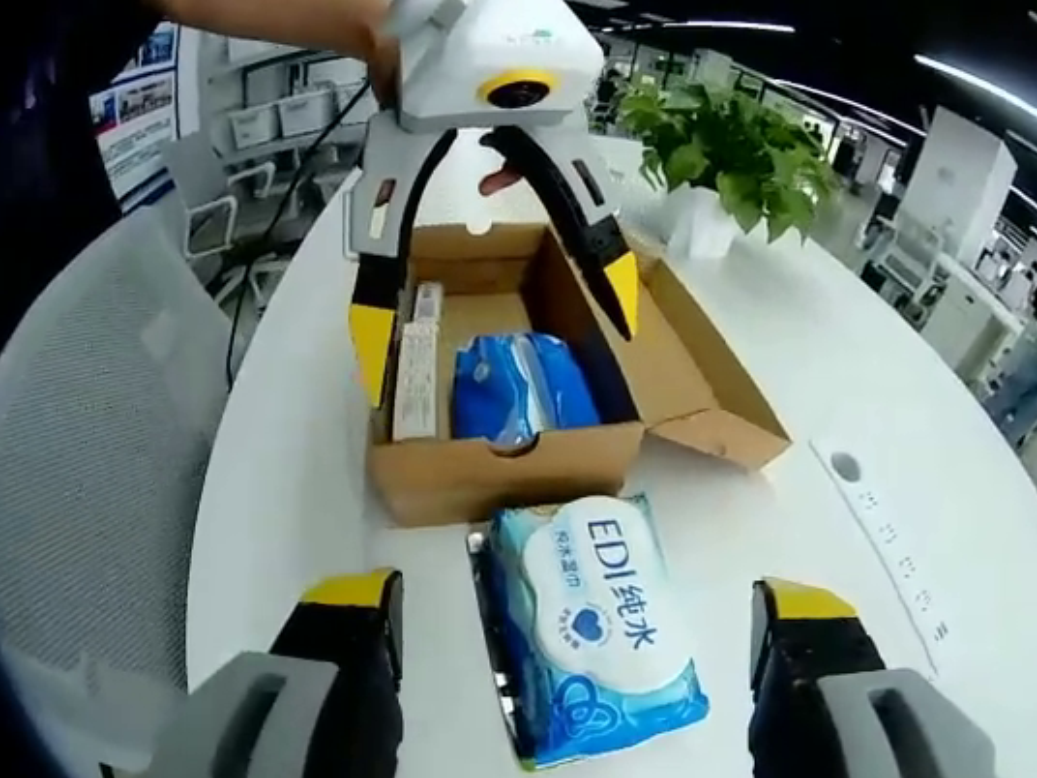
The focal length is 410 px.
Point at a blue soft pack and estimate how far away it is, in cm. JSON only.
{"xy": [521, 386], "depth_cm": 27.6}
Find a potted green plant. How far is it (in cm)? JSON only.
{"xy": [736, 163], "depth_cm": 50.4}
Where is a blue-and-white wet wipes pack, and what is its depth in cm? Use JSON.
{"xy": [598, 641], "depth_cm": 15.9}
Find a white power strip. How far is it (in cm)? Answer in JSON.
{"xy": [881, 525], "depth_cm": 30.8}
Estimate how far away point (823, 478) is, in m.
0.342
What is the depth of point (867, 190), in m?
4.187
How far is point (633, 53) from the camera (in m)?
4.722
